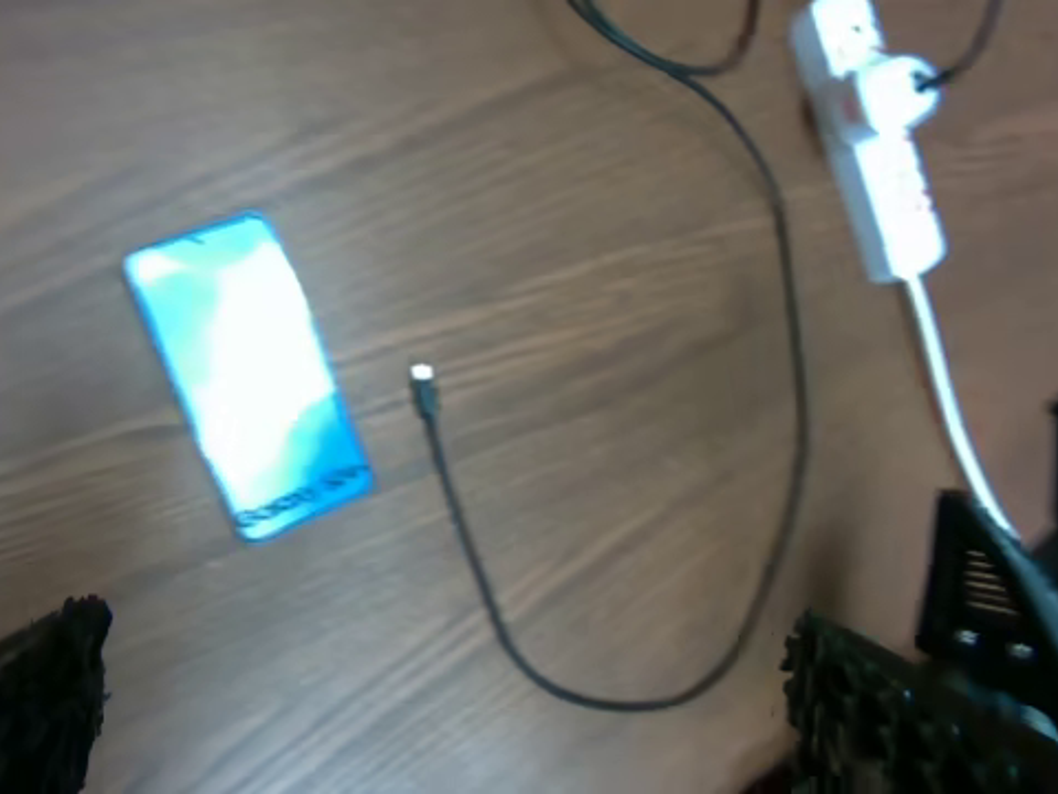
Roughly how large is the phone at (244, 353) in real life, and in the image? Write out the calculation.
Real size: about 15.7 cm
Edges: (192, 232), (314, 516)
Size in pixels = sqrt((314 - 192)^2 + (516 - 232)^2) = 309 px
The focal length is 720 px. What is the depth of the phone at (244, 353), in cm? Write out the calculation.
Distance from the camera = focal length * real size / size in pixels = 720 * 15.7 / 309 = 36.6 cm
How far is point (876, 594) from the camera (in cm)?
53.1
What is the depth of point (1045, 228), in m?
0.617
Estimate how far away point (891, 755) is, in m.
0.077
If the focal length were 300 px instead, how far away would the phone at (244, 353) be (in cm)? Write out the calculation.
Distance from the camera = focal length * real size / size in pixels = 300 * 15.7 / 309 = 15.2 cm
